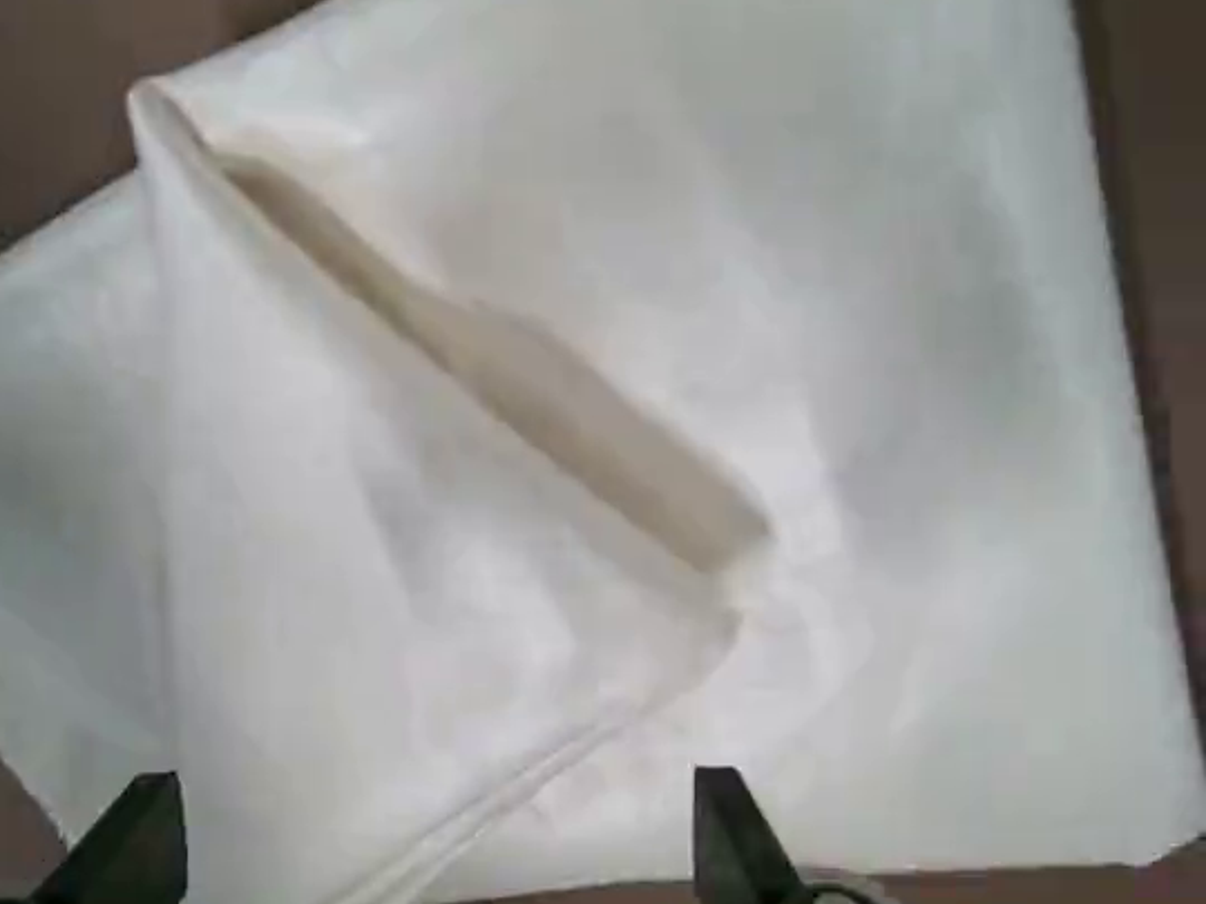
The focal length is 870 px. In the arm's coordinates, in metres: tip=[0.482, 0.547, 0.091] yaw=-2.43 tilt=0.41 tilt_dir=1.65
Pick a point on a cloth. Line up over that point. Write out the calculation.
Cloth: at (572, 380)
Where the gripper would land: (531, 571)
Offset right in the picture ≈ 0.008 m
Offset up in the picture ≈ 0.049 m
Picture right, in the arm's axes = (cos(yaw), sin(yaw)) = (cos(-2.43), sin(-2.43)) = (-0.757, -0.653)
Picture up, in the arm's axes = (-sin(yaw), cos(yaw)) = (0.653, -0.757)
Move = offset right × picture right + offset up × picture up = 0.008 × (-0.757, -0.653) + 0.049 × (0.653, -0.757) = (0.026, -0.042) m
Target = tip + move = (0.482, 0.547) + (0.026, -0.042) = (0.508, 0.505) m
Distance to move = √(0.026² + (-0.042)²) = 0.049 m
Lined up already (within 0.02 m)? 0.049 ≥ 0.02, so no
